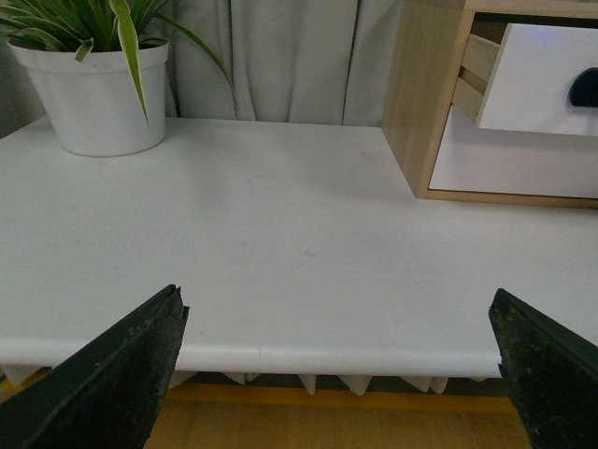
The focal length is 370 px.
the grey curtain at (x=280, y=56) depth (inches): 23.5
pixel (x=220, y=285) depth value (inches): 12.2
pixel (x=479, y=58)-to-pixel (x=231, y=160) depth gap (inches): 7.8
